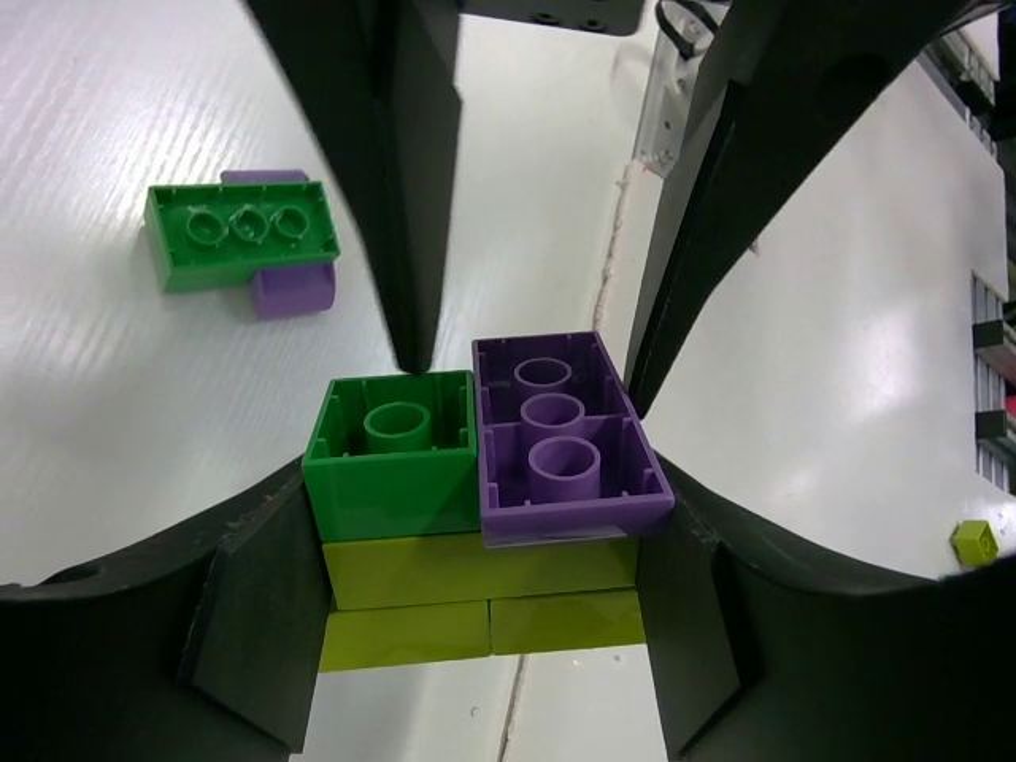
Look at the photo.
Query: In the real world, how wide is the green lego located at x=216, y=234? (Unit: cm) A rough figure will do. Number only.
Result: 4
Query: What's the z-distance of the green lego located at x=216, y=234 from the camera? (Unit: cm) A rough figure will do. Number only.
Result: 23
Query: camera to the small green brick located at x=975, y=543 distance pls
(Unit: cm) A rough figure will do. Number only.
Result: 54
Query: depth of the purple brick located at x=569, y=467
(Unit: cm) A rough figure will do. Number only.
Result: 12
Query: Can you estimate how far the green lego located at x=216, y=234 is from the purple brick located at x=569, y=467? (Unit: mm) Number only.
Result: 178
